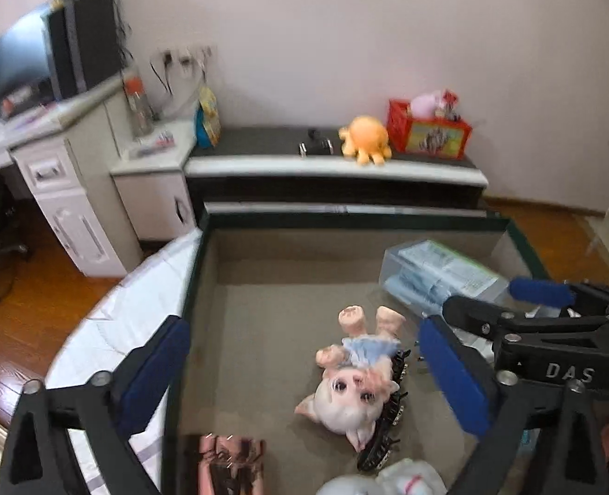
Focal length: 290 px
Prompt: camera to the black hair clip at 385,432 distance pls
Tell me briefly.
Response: 141mm or so.

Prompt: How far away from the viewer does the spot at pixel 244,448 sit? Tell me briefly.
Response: About 112mm.

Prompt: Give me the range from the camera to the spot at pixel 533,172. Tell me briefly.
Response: The camera is 1381mm from the spot at pixel 533,172.

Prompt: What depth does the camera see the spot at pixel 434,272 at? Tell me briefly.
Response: 185mm or so.

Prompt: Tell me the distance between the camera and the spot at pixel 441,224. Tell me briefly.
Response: Approximately 226mm.

